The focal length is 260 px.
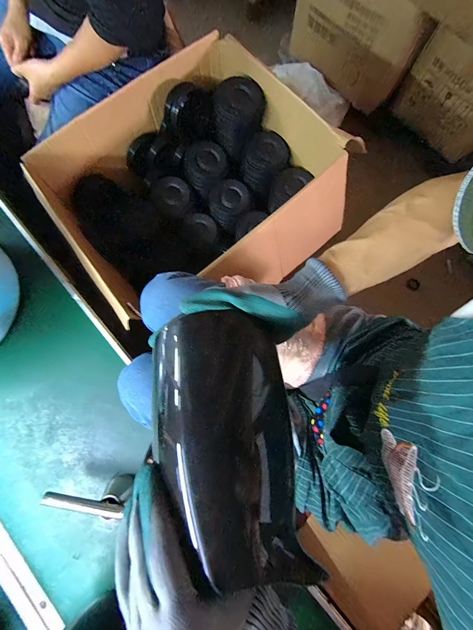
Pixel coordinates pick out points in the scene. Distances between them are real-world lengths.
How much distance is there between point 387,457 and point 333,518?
185 millimetres

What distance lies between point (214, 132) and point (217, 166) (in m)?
0.088

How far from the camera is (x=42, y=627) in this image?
419 mm

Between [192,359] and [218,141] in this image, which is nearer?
[192,359]

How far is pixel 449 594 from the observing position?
193 millimetres

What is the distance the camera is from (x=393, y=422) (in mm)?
291

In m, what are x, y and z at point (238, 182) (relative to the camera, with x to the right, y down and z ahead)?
(0.005, -0.392, 0.780)

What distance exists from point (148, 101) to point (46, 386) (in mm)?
730

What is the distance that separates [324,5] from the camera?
121.4cm

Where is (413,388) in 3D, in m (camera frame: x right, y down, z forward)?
(0.178, 0.073, 0.266)

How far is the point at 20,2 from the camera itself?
2.122 ft

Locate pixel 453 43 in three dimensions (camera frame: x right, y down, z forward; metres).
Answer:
(0.808, -1.012, 0.986)

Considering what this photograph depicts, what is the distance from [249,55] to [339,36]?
107.9 cm

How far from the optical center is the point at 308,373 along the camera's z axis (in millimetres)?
449

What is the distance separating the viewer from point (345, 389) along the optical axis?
400 millimetres

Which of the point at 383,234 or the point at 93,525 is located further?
the point at 93,525

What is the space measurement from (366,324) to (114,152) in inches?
30.09

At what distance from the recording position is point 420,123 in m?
1.330

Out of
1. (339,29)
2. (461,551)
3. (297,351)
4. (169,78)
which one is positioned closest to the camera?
(461,551)

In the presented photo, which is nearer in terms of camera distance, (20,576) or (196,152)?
(20,576)

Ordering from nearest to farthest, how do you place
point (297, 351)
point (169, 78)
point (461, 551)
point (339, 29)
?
point (461, 551)
point (297, 351)
point (169, 78)
point (339, 29)

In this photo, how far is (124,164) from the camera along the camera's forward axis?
74.9 centimetres

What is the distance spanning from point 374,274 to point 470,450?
0.559 feet
